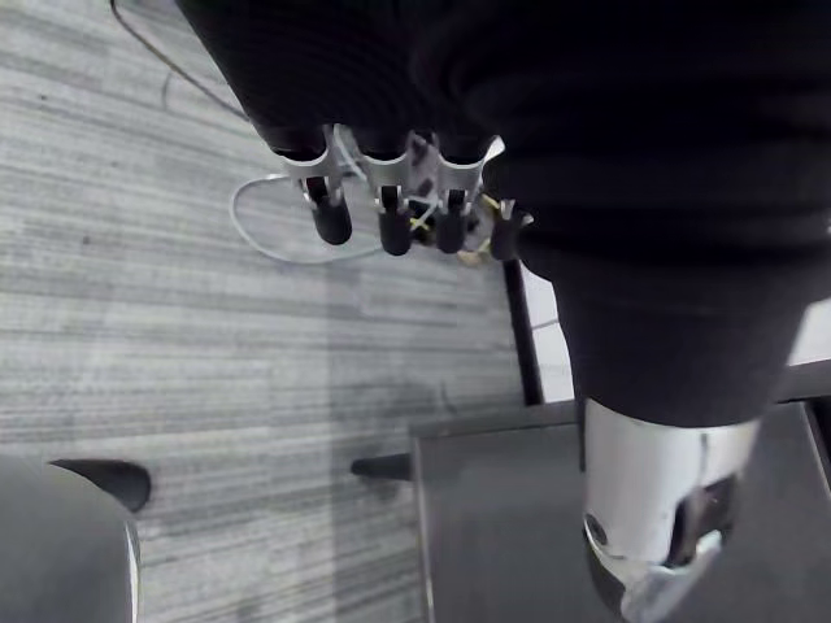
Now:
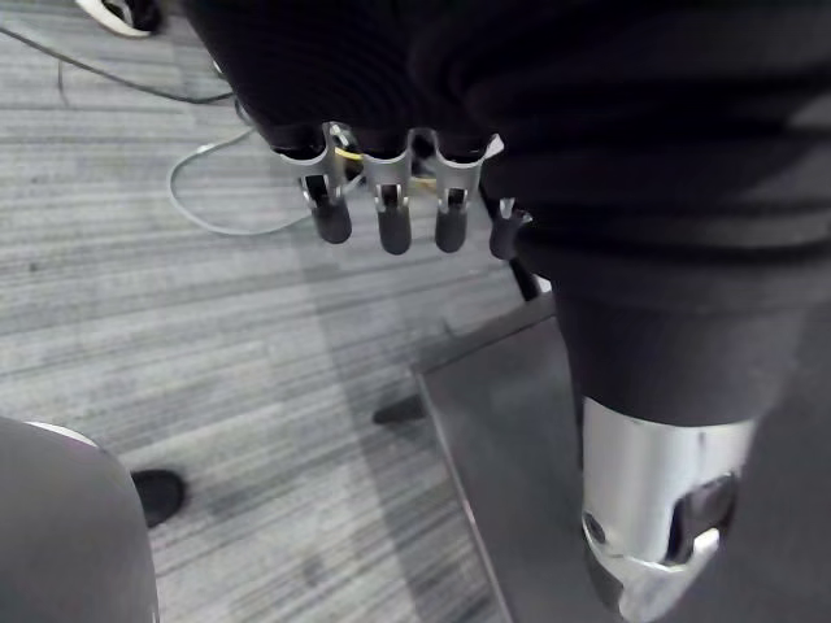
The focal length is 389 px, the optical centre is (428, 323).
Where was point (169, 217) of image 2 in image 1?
[223, 228]
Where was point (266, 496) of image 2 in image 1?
[226, 519]
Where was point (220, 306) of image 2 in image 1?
[241, 320]
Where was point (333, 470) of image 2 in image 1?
[298, 510]
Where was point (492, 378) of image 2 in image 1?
[490, 464]
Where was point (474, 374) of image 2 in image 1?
[472, 455]
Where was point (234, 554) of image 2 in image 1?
[176, 573]
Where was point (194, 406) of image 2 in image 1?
[186, 409]
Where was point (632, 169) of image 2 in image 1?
on the gripper
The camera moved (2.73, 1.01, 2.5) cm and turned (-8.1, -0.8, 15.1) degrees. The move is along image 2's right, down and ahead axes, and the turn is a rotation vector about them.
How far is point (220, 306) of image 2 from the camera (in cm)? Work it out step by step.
In image 1: (241, 320)
Lens distortion: small
Without the rotation = (241, 320) rotated by (8.1, 0.8, -15.1) degrees = (246, 314)
Disparity in x = 246 - 220 = 26 px
Pixels from centre = 246 - 428 = -182 px
Depth = (focal length * move right - pixels from centre * move ahead) / disparity = (389 * 2.73 - (-182) * 2.5) / 26 = (1061.97 - (-455)) / 26 = 1516.97 / 26 = 58.3 cm
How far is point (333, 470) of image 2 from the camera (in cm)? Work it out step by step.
In image 1: (298, 510)
Lens distortion: small
Without the rotation = (298, 510) rotated by (8.1, 0.8, -15.1) degrees = (354, 471)
Disparity in x = 354 - 333 = 21 px
Pixels from centre = 354 - 428 = -74 px
Depth = (focal length * move right - pixels from centre * move ahead) / disparity = (389 * 2.73 - (-74) * 2.5) / 21 = (1061.97 - (-185)) / 21 = 1246.97 / 21 = 59.4 cm
